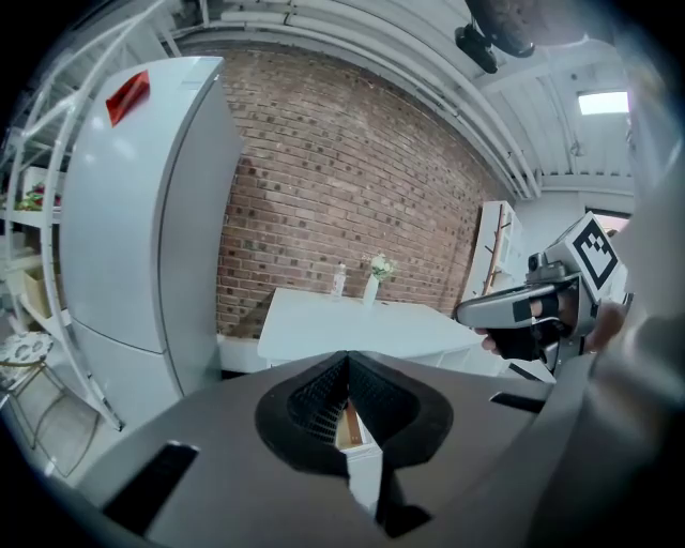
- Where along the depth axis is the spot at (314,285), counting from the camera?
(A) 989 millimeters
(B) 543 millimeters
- (A) 989 millimeters
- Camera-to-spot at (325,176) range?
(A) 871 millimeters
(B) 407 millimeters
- (A) 871 millimeters
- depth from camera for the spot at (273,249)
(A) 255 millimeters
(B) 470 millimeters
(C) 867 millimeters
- (C) 867 millimeters
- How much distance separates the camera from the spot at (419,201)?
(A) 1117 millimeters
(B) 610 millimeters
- (A) 1117 millimeters
